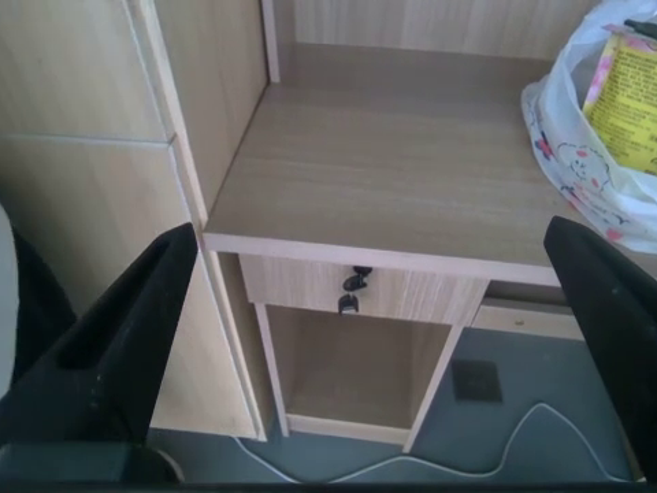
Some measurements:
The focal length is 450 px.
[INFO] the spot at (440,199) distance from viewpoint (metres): 0.497
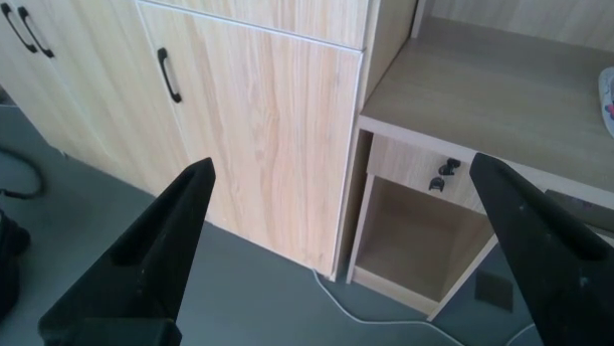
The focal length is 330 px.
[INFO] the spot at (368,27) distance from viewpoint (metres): 0.448
